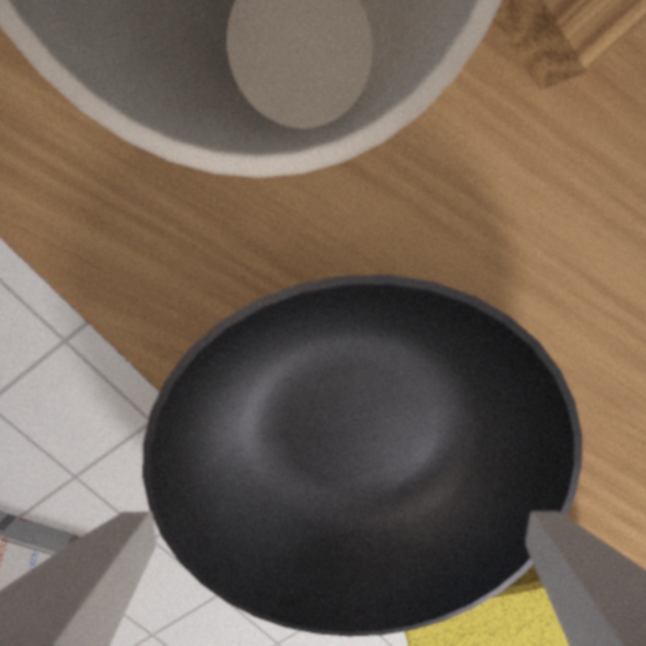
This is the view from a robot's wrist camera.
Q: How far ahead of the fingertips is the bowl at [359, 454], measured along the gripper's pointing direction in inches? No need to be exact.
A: 4 in
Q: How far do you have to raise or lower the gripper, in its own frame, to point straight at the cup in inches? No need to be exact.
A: up 4 in
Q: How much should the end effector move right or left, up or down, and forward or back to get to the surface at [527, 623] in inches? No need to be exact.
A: right 3 in, down 5 in, forward 3 in
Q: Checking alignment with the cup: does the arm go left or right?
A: left
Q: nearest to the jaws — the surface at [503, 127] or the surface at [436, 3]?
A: the surface at [436, 3]
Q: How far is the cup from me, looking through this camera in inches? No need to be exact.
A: 6 in
